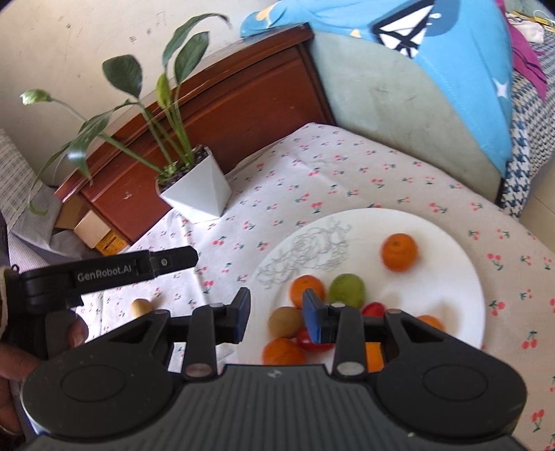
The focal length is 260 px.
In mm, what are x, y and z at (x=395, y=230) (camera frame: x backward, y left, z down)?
(-213, -109, -2)

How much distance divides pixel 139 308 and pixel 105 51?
710 mm

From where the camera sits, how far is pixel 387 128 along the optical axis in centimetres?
33.6

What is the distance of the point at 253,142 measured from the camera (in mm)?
423

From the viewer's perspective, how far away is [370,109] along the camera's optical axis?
0.34 meters

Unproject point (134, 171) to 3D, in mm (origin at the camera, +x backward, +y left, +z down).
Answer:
(-365, 224, -99)

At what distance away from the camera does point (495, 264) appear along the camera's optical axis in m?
0.16

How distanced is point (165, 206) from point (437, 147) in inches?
16.92

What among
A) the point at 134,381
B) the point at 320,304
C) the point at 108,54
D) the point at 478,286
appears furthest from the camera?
the point at 108,54

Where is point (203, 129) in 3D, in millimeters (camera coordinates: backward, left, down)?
(-375, 110, -164)

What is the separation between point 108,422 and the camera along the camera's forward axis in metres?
0.03

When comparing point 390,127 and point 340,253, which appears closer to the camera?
point 340,253

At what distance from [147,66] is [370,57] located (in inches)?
24.70

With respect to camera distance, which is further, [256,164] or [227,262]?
[256,164]

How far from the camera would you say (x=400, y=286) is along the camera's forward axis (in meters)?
0.19

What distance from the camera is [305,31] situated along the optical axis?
12.60 inches

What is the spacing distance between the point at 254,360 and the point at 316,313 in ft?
0.40

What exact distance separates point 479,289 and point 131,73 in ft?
1.55

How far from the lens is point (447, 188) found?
8.68 inches

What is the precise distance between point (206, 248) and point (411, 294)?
9.82 inches

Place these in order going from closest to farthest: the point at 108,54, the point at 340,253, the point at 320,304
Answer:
1. the point at 320,304
2. the point at 340,253
3. the point at 108,54

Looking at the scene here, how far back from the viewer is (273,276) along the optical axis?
0.24 meters

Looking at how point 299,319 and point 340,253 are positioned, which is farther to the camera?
point 340,253
